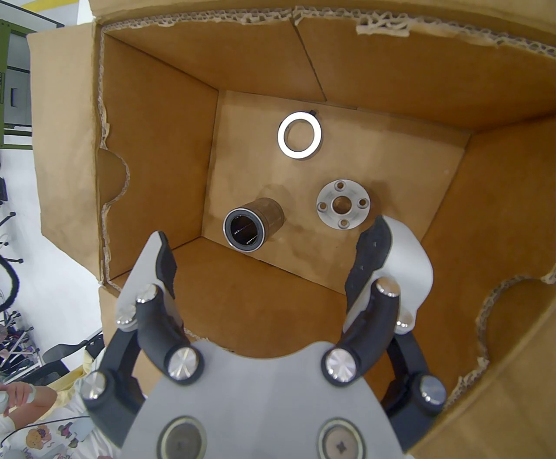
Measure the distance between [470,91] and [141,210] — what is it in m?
0.29

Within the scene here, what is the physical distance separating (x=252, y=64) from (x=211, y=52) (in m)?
0.03

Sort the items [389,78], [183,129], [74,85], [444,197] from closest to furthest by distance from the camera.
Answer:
[389,78], [74,85], [444,197], [183,129]

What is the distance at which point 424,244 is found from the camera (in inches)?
8.39

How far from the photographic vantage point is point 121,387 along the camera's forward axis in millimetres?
60

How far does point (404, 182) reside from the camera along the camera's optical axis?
214 millimetres

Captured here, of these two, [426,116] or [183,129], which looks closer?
[426,116]

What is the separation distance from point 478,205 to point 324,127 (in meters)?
0.16

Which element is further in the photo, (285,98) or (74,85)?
(285,98)

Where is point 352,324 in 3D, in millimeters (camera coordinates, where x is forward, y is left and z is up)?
(67, -28, -35)

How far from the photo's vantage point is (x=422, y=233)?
0.720 ft

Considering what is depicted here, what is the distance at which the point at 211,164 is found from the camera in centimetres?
30.3

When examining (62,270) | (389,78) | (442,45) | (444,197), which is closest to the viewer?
(442,45)

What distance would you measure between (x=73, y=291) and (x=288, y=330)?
7.909 feet

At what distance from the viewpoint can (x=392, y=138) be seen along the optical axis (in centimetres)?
20.9

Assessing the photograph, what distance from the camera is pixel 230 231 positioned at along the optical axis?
23.1 centimetres

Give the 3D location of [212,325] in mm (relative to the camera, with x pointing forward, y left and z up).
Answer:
(194, 53, -99)

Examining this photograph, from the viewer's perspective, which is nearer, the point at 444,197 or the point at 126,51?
the point at 126,51

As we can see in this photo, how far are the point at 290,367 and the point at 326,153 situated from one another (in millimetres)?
226

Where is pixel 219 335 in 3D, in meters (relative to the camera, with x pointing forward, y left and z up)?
(0.186, 0.044, -0.104)

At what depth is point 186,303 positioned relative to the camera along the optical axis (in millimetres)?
212

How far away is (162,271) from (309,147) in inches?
7.81

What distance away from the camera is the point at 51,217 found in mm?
218
